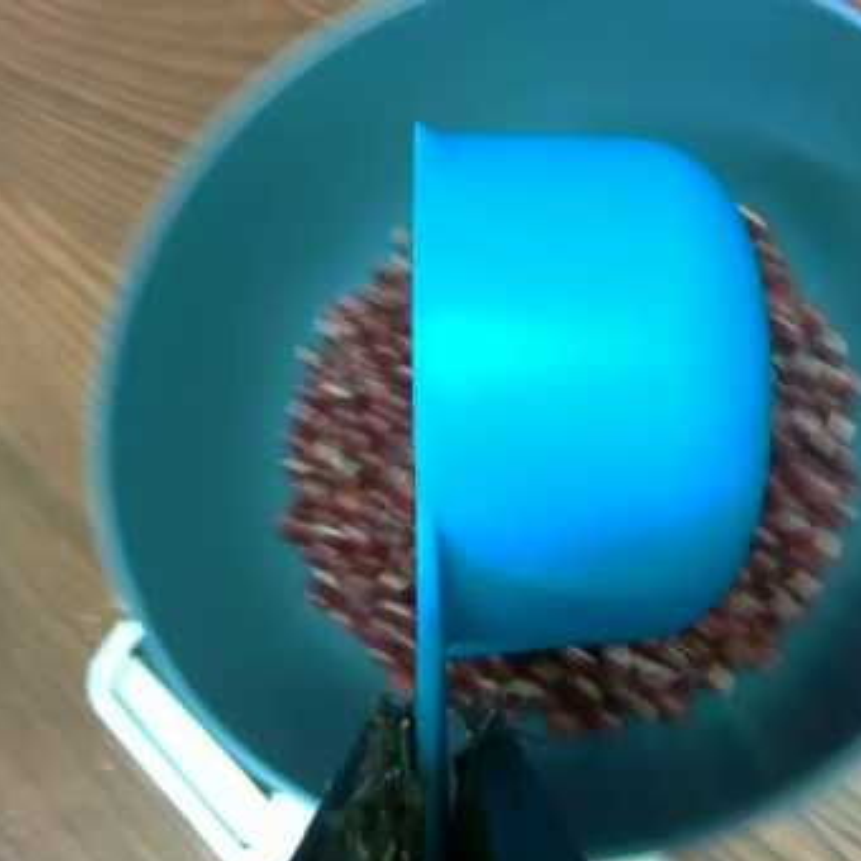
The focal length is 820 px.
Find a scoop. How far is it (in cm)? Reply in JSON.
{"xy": [586, 305], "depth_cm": 10.0}
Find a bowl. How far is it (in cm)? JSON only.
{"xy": [778, 87], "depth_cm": 16.2}
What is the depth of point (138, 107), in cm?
32.3
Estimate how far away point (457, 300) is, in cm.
9.9
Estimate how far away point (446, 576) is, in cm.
10.6
